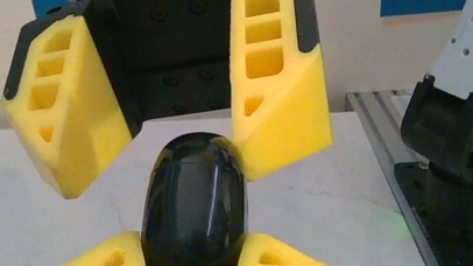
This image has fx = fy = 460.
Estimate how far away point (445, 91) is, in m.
0.392
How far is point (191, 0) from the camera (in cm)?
17.7
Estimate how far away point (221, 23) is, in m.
0.182
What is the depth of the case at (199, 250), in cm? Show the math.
True size: about 1.7 cm
Edges: (142, 245), (238, 255)
Size in the image = sqrt((238 - 142)^2 + (255 - 245)^2) = 97 px
Depth = focal length * true size / size in the image = 460 * 1.7 / 97 = 8.1 cm
